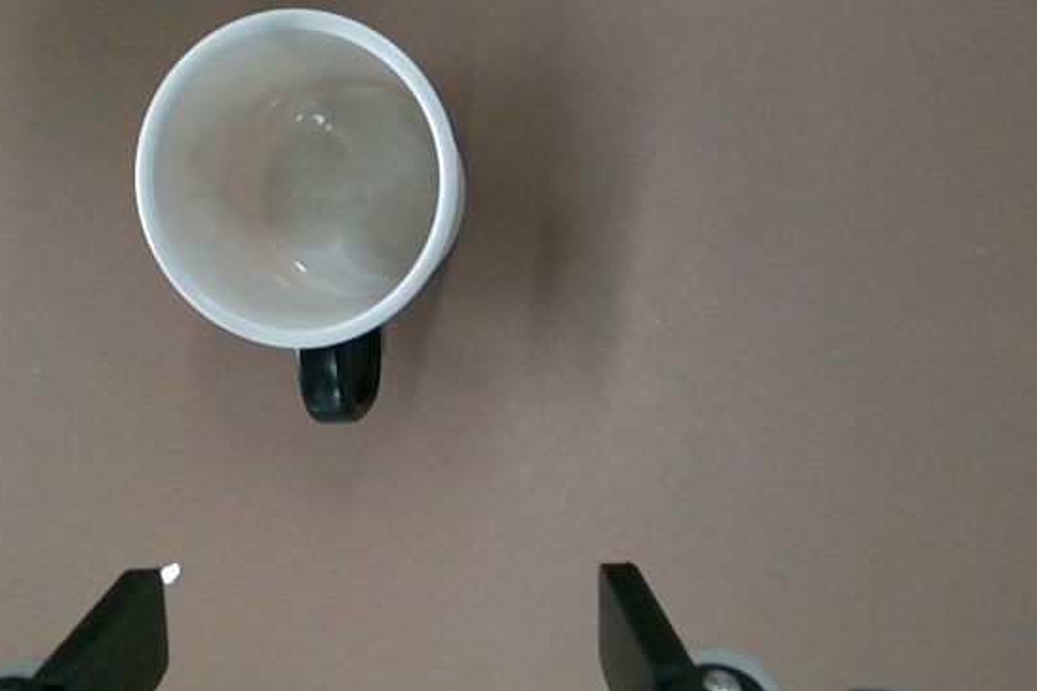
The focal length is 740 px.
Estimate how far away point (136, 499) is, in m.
0.31
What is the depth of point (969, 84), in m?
0.26
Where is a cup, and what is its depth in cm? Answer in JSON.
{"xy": [303, 189], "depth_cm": 29.4}
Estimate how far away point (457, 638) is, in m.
0.30
